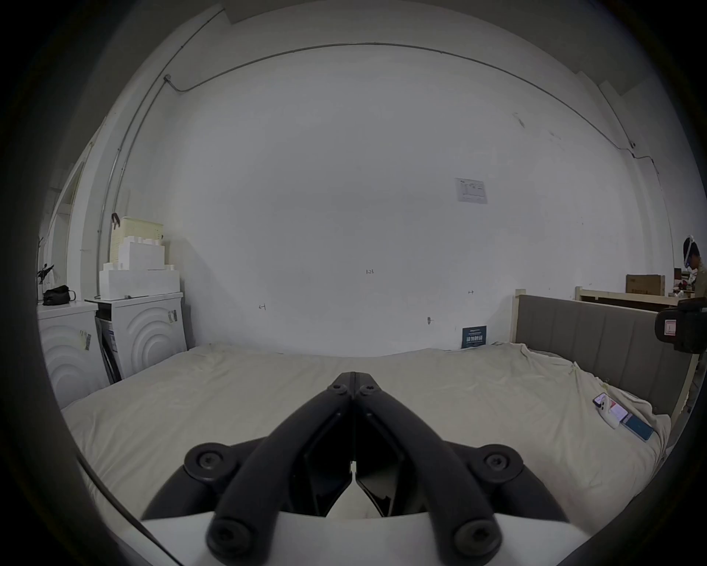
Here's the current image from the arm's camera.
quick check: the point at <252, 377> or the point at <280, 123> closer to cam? The point at <252, 377>
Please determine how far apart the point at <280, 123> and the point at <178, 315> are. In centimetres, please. 147.6 centimeters
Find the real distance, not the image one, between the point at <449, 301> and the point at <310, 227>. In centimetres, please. 90.9 centimeters
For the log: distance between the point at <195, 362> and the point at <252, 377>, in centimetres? 36.4 centimeters
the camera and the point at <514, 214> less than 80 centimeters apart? Nope
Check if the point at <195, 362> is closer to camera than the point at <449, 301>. Yep
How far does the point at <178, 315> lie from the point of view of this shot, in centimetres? 102.7 centimeters
